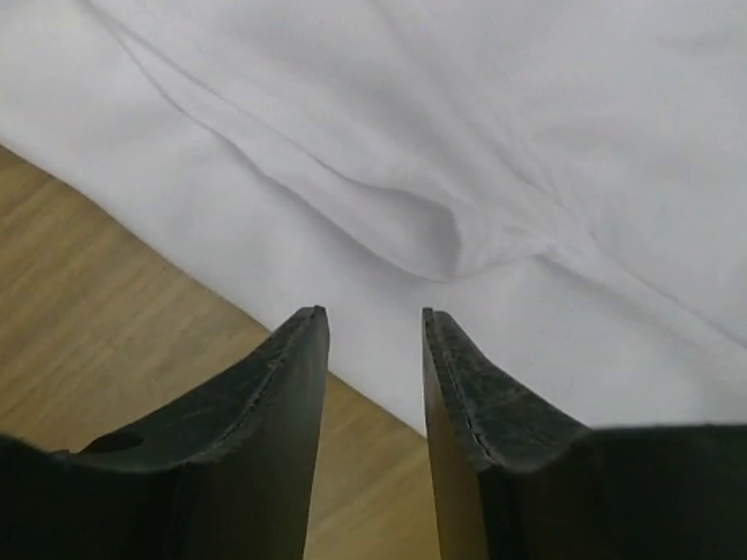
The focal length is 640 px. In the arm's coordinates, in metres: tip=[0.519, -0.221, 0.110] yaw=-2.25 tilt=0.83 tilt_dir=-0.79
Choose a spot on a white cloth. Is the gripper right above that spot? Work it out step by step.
White cloth: pixel (372, 86)
Going straight down, the gripper lands at: (355, 279)
Offset right in the picture ≈ 0.007 m
Offset up in the picture ≈ 0.069 m
Picture right, in the arm's axes = (cos(yaw), sin(yaw)) = (cos(-2.25), sin(-2.25)) = (-0.628, -0.778)
Picture up, in the arm's axes = (-sin(yaw), cos(yaw)) = (0.778, -0.628)
Move = offset right · picture right + offset up · picture up = 0.007 · (-0.628, -0.778) + 0.069 · (0.778, -0.628) = (0.049, -0.049) m
Target = tip + move = (0.519, -0.221) + (0.049, -0.049) = (0.568, -0.270) m
Length of the move = √(0.049² + (-0.049)²) = 0.069 m
Lined up (within 0.02 m)? 0.069 ≥ 0.02, so no
